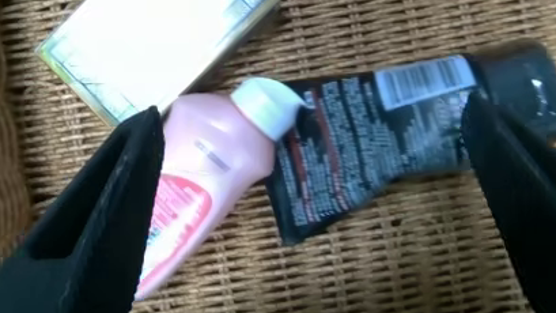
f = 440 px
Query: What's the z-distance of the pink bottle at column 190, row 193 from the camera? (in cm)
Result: Maybe 18.8 centimeters.
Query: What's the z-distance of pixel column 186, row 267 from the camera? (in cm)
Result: Maybe 21.9 centimeters.
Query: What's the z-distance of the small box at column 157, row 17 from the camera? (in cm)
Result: Maybe 19.5 centimeters.
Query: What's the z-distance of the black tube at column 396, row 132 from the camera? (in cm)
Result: Maybe 18.3 centimeters.
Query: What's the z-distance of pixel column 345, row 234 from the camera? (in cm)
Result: Maybe 22.0 centimeters.
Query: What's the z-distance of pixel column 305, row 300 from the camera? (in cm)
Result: Maybe 22.1 centimeters.
